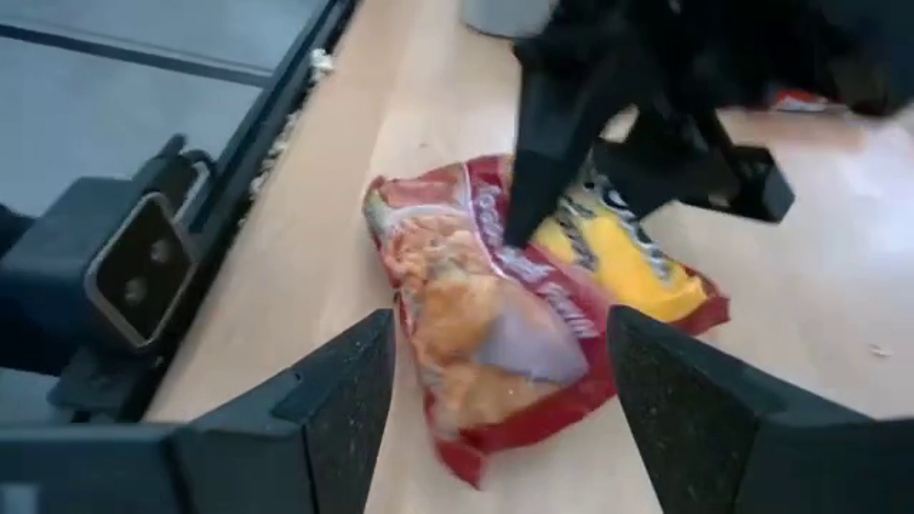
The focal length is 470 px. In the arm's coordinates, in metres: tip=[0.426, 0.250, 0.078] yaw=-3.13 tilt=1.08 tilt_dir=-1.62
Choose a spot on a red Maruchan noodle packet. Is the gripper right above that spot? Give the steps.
Red Maruchan noodle packet: pixel (516, 391)
Going straight down, the gripper lands at: (474, 416)
Error right in the image ~ 0.013 m
Error up in the image ~ 0.008 m
Image right, in the arm's axes = (cos(yaw), sin(yaw)) = (cos(-3.13), sin(-3.13)) = (-1.000, -0.012)
Image up, in the arm's axes = (-sin(yaw), cos(yaw)) = (0.012, -1.000)
Move = error right * image right + error up * image up = 0.013 * (-1.000, -0.012) + 0.008 * (0.012, -1.000) = (-0.013, -0.008) m
Goal = tip + move = (0.426, 0.250) + (-0.013, -0.008) = (0.413, 0.242) m
Distance to move = sqrt((-0.013)**2 + (-0.008)**2) = 0.015 m
Lined up (within 0.02 m)? 0.015 < 0.02, so yes
